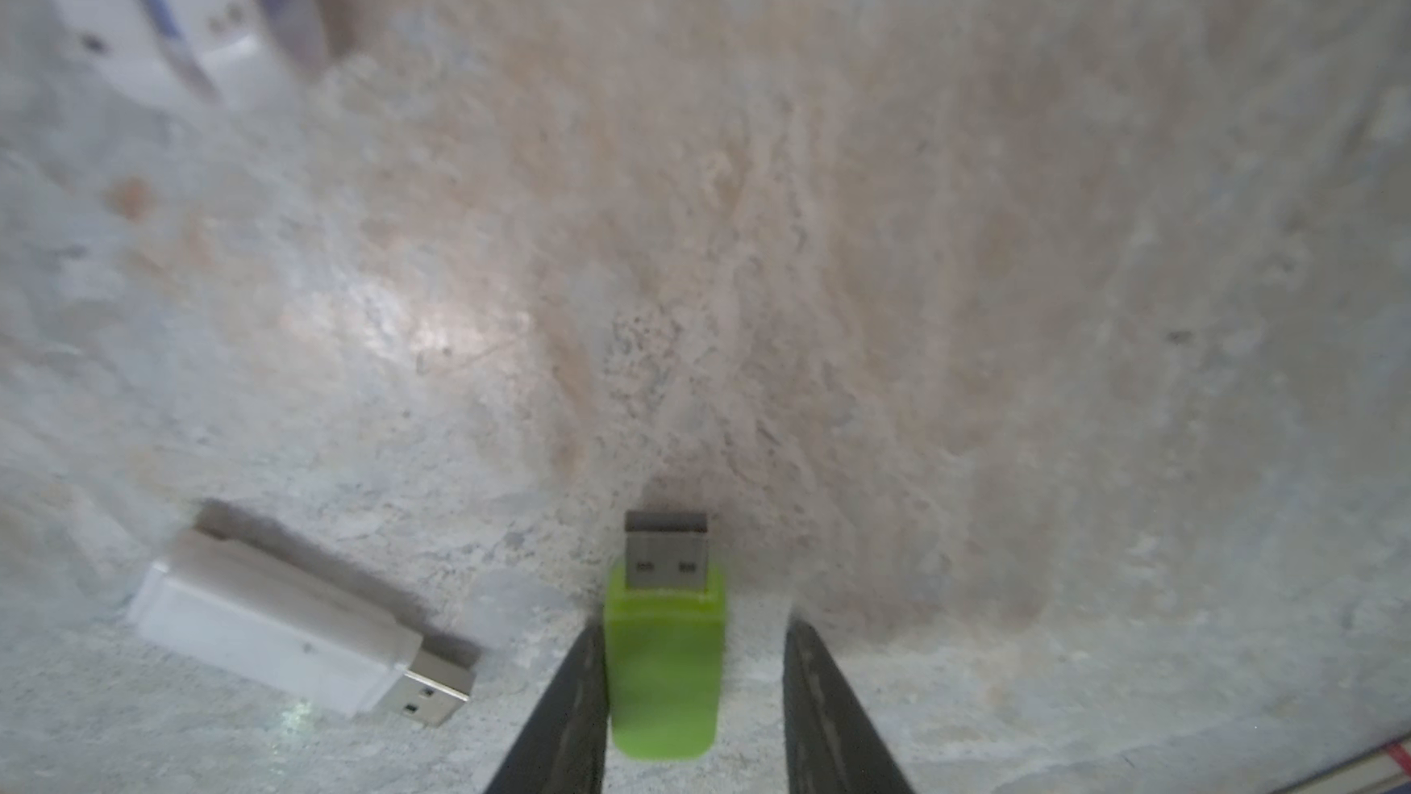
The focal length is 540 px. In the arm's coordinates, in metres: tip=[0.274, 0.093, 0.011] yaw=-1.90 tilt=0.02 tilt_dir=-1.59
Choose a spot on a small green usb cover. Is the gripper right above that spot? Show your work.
Small green usb cover: at (667, 587)
Spot straight below the gripper: (699, 649)
Offset right in the image ≈ -0.004 m
Offset up in the image ≈ 0.019 m
Image right, in the arm's axes = (cos(yaw), sin(yaw)) = (cos(-1.90), sin(-1.90)) = (-0.323, -0.946)
Image up, in the arm's axes = (-sin(yaw), cos(yaw)) = (0.946, -0.323)
Move = offset right · image right + offset up · image up = -0.004 · (-0.323, -0.946) + 0.019 · (0.946, -0.323) = (0.019, -0.002) m
New position = tip + move = (0.274, 0.093) + (0.019, -0.002) = (0.293, 0.091) m
Length of the move = √(0.019² + (-0.002)²) = 0.019 m
Lined up (within 0.02 m)? 0.019 < 0.02, so yes
